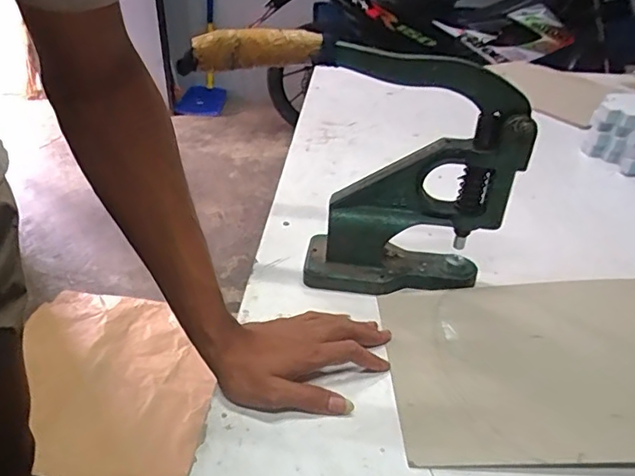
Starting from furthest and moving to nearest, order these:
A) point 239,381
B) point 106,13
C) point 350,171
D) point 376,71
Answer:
point 350,171
point 376,71
point 239,381
point 106,13

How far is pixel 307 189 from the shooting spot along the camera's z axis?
0.809 meters

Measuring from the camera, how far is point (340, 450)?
410mm

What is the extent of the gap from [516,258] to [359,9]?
2101mm

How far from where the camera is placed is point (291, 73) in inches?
111.66

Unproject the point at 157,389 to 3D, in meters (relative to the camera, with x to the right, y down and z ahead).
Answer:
(-0.408, 0.385, 1.297)

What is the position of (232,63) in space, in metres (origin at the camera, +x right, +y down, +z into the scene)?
(-0.085, -0.176, 0.518)

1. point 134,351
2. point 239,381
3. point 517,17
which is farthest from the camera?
point 517,17

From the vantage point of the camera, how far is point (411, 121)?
1.095 m

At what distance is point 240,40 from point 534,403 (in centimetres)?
42.2

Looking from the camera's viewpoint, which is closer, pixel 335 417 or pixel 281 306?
pixel 335 417

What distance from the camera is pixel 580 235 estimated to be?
713 mm

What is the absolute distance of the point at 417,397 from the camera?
456mm

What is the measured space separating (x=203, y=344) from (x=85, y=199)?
197.3 cm

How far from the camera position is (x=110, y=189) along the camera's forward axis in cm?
41.1

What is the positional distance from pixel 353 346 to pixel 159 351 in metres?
1.085

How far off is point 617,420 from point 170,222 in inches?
15.06

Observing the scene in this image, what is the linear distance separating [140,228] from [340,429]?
234 millimetres

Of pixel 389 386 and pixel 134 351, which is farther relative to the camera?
pixel 134 351

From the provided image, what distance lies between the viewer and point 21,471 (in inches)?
25.66

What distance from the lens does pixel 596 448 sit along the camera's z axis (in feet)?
1.308

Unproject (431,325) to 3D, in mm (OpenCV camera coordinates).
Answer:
(114, 88, 526)
